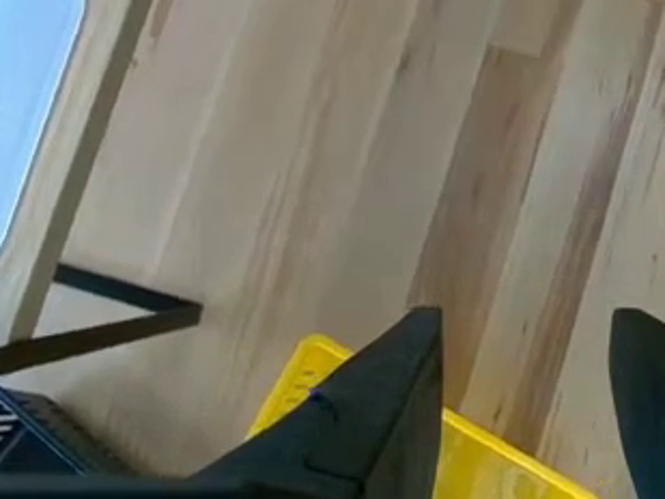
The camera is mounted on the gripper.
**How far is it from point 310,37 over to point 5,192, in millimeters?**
199

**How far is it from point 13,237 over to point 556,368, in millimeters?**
250

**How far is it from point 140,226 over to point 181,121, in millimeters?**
63

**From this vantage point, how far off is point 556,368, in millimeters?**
353

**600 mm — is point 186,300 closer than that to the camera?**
yep

